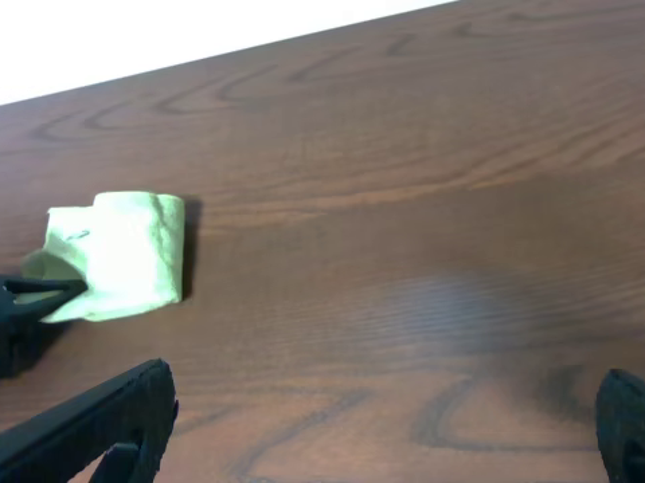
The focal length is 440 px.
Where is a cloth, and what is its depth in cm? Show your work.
Position in the image: (112, 247)
Edge pixels: (27, 256), (182, 256)
Span in pixels = 182 - 27 = 155 px
True span ~ 15.6 cm
Depth = focal length * true span / span in pixels = 440 * 15.6 / 155 = 44.3 cm
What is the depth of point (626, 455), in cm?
8.3
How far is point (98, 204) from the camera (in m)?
0.431
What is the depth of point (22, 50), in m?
0.652
